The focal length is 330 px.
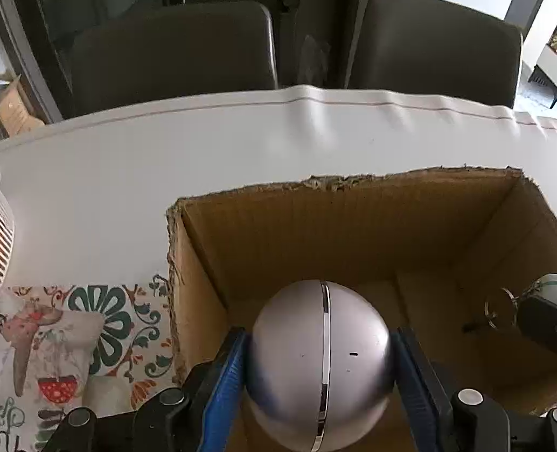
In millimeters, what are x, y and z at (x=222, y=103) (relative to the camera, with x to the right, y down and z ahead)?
(-84, -177, 451)

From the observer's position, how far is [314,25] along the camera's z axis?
4.335ft

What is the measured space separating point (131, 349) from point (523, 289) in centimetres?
33.8

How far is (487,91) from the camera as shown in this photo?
0.580 m

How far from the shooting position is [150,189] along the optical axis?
0.370m

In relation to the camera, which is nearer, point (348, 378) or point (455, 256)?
point (348, 378)

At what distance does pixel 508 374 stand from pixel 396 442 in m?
0.132

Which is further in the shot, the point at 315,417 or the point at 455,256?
the point at 455,256

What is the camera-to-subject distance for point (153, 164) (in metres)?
0.391

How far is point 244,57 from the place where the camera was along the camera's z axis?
462 millimetres

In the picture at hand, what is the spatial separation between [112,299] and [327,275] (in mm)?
212

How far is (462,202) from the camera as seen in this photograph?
0.199 metres

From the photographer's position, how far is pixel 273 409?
9.0cm

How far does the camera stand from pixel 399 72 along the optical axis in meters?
0.594

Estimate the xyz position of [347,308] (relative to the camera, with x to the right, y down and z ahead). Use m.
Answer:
(0.023, 0.027, 0.106)

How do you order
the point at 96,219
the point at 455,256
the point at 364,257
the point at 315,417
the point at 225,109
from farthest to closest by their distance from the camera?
the point at 225,109 → the point at 96,219 → the point at 455,256 → the point at 364,257 → the point at 315,417

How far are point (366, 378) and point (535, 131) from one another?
59.4cm

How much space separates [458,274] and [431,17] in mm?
543

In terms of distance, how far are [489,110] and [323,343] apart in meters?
0.552

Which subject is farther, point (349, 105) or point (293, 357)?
point (349, 105)

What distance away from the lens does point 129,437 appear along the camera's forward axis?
6.4 cm

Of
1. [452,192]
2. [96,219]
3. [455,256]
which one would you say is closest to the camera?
[452,192]

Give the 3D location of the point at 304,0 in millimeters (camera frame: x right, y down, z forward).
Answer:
(80, -997, 1213)
